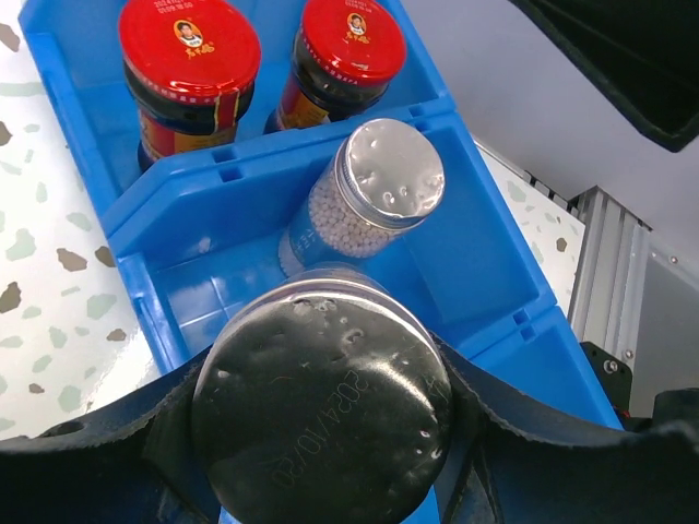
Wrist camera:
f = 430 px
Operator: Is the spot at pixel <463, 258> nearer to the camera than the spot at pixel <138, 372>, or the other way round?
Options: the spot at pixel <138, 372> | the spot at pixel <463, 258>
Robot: the spot at pixel <138, 372>
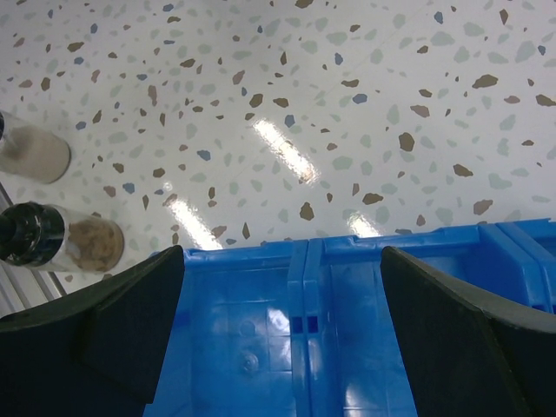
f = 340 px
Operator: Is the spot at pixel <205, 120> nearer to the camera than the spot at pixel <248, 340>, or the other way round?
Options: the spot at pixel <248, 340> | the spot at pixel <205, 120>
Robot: the spot at pixel <248, 340>
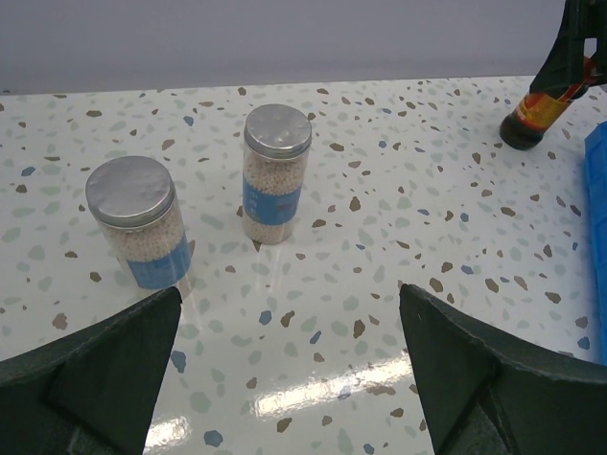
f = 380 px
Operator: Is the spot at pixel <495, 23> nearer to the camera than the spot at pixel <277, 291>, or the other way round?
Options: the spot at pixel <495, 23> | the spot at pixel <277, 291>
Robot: the spot at pixel <277, 291>
